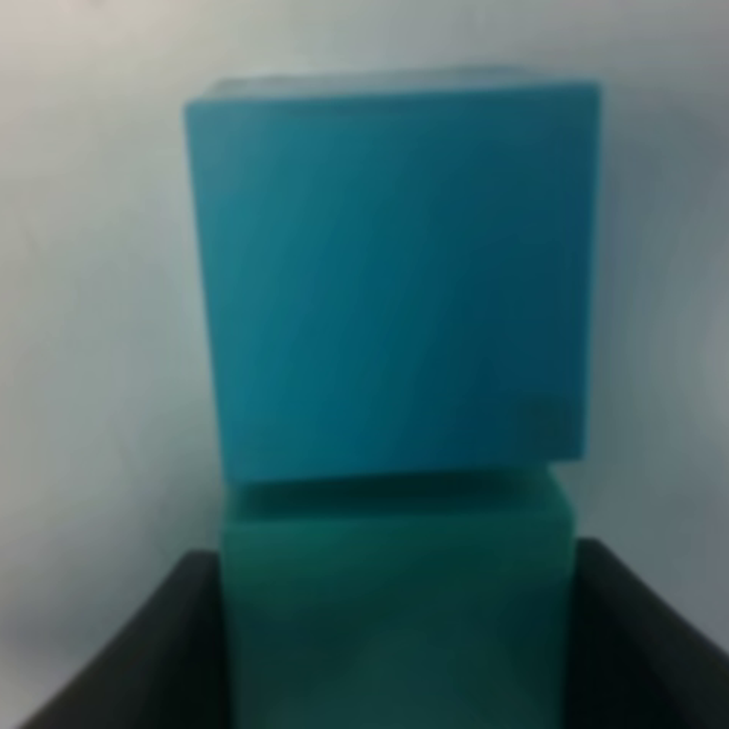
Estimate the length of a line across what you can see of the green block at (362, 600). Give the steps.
Real span: about 4.2 cm
Endpoints: (223, 600), (568, 600)
Apparent span = 568 - 223 = 345 px
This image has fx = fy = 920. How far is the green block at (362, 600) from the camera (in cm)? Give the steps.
Distance from the camera = focal length * real span / apparent span = 920 * 4.2 / 345 = 11.2 cm
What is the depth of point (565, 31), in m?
0.122
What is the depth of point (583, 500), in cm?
14.3
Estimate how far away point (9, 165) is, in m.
0.122
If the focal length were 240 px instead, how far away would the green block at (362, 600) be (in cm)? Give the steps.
Distance from the camera = focal length * real span / apparent span = 240 * 4.2 / 345 = 2.9 cm
